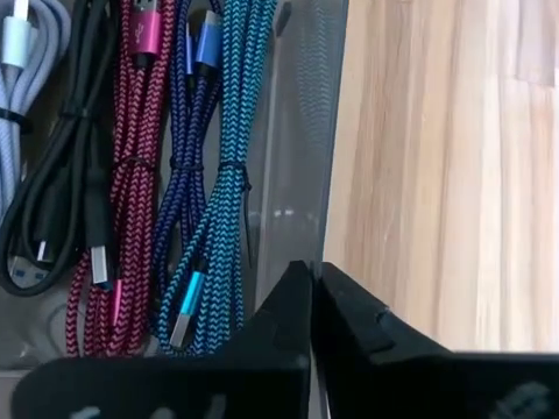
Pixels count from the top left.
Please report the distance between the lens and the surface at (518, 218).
About 20.7 centimetres

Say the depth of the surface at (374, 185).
About 18.9 centimetres

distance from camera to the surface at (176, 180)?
About 14.8 centimetres

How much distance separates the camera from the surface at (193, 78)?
About 15.4 centimetres

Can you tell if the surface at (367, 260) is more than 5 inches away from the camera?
Yes

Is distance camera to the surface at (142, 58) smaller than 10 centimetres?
No

